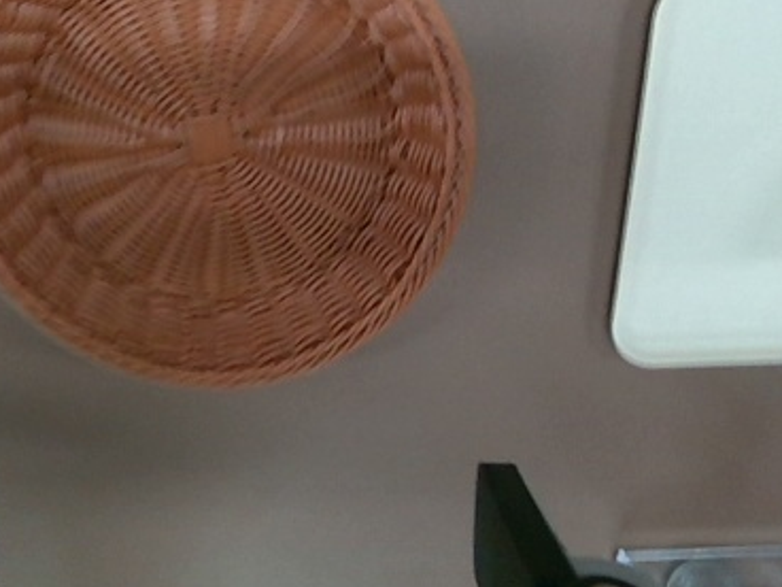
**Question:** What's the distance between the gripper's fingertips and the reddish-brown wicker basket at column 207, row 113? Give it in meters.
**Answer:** about 0.349 m

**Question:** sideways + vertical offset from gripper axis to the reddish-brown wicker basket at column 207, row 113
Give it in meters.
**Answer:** left by 0.042 m, up by 0.054 m

